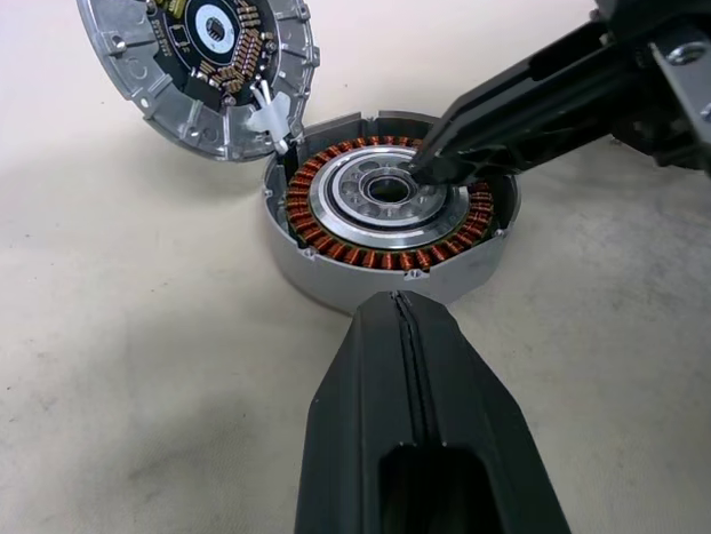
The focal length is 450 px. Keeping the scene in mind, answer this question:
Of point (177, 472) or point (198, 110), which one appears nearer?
point (177, 472)

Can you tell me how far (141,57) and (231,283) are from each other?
0.075 meters

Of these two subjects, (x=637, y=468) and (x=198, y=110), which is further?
(x=198, y=110)

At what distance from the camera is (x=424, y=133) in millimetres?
182

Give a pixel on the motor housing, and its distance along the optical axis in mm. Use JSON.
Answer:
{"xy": [333, 278], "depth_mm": 136}

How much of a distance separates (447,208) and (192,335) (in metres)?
0.094

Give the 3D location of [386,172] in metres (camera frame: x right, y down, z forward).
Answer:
(0.012, -0.035, 0.166)

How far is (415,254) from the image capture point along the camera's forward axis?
142 millimetres

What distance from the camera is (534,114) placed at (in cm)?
12.5

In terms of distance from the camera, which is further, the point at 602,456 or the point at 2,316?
the point at 2,316

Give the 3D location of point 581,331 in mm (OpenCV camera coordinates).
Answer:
(72, 20, 142)

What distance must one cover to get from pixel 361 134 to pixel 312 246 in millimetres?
63

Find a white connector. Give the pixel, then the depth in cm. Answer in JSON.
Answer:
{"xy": [270, 117], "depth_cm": 16.2}

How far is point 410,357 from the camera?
70 mm

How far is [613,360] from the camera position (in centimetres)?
13.5

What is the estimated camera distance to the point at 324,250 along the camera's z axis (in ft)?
0.474

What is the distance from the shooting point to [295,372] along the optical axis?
0.136 meters

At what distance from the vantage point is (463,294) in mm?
150

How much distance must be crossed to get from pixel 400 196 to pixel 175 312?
88 mm
